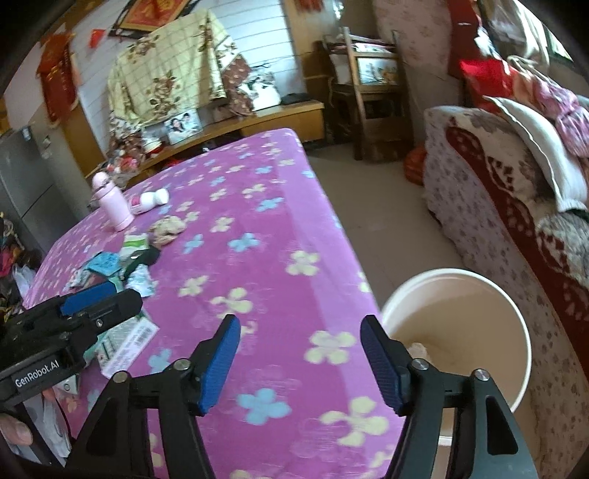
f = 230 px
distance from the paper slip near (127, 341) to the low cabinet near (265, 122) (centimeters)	142.6
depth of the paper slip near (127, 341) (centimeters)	20.5
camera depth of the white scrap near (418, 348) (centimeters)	40.3
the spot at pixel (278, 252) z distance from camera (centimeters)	28.8
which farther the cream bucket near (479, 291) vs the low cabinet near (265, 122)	low cabinet
